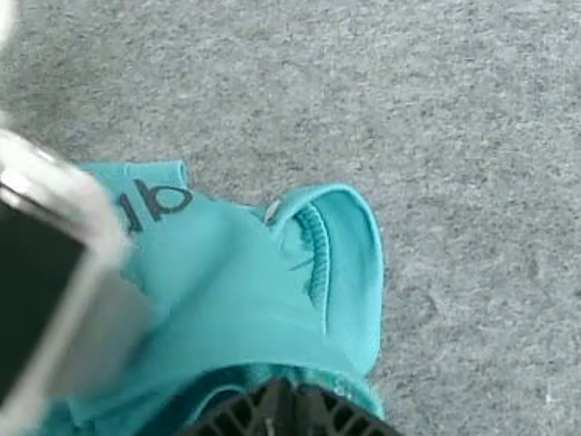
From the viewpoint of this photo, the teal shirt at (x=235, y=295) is 0.17 m away.
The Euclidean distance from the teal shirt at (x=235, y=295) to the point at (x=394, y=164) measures 0.10 m.
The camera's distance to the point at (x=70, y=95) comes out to 0.30 m.
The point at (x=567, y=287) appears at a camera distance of 0.21 m.
